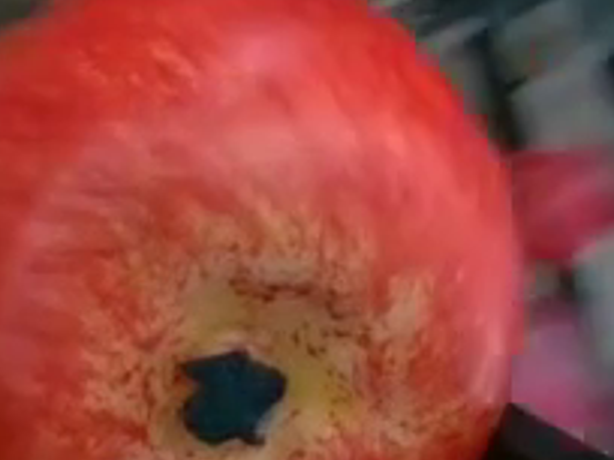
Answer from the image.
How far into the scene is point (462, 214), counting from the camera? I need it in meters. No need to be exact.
0.09
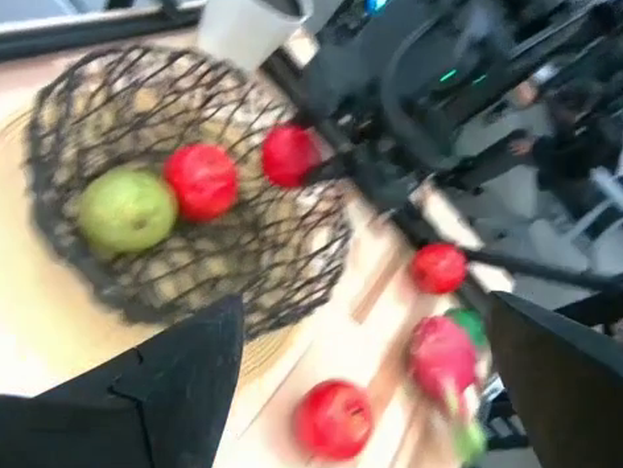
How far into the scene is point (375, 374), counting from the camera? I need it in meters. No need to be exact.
0.56
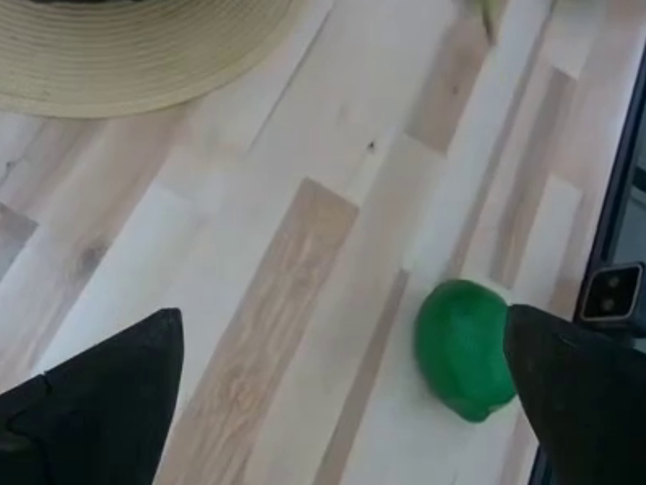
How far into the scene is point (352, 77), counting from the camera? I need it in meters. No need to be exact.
0.41
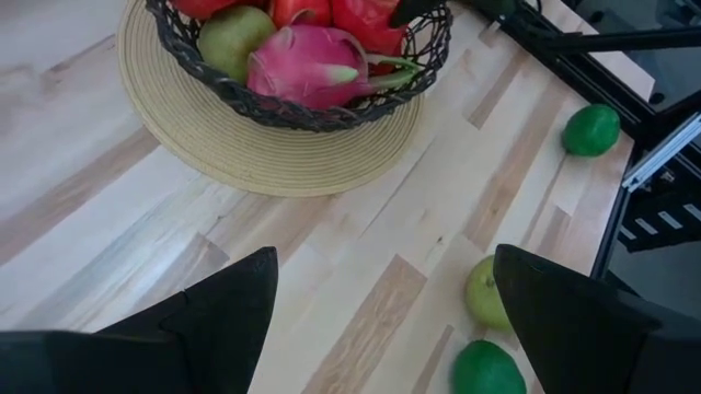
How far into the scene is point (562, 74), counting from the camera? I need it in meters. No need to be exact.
0.59
